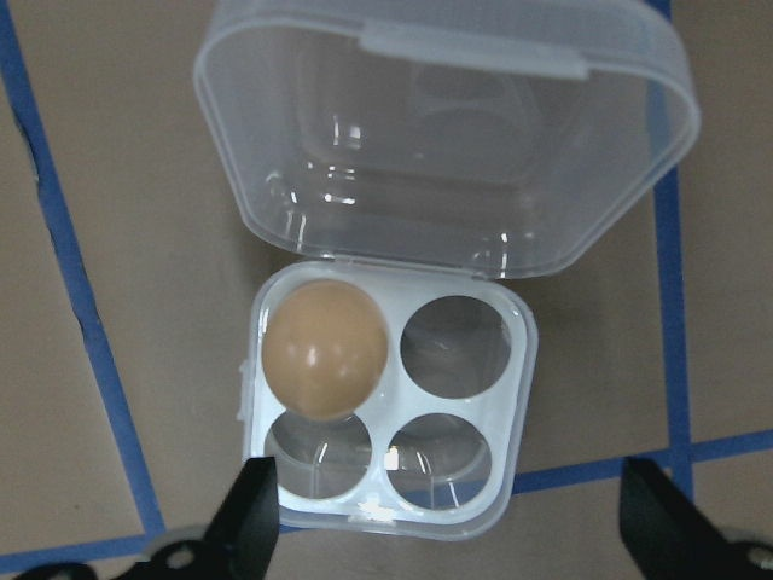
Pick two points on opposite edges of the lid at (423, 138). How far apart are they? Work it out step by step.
Real span ≈ 18.6 cm
Edges: (215, 138), (695, 138)
Apparent span = 695 - 215 = 480 px
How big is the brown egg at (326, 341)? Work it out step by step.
Real span ≈ 4.3 cm
Edges: (306, 416), (342, 282)
Apparent span = √((342 - 306)² + (416 - 282)²) = 139 px
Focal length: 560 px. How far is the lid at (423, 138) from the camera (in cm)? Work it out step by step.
Distance from the camera = focal length × real span / apparent span = 560 × 18.6 / 480 = 21.7 cm
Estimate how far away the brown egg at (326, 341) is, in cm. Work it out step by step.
Distance from the camera = focal length × real span / apparent span = 560 × 4.3 / 139 = 17.3 cm
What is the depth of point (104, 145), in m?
0.22
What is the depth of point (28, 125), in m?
0.21
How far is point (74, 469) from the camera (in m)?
0.25
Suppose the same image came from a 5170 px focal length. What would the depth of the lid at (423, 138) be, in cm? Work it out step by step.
Distance from the camera = focal length × real span / apparent span = 5170 × 18.6 / 480 = 200.3 cm
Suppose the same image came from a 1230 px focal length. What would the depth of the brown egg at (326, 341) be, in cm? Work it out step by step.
Distance from the camera = focal length × real span / apparent span = 1230 × 4.3 / 139 = 38.1 cm
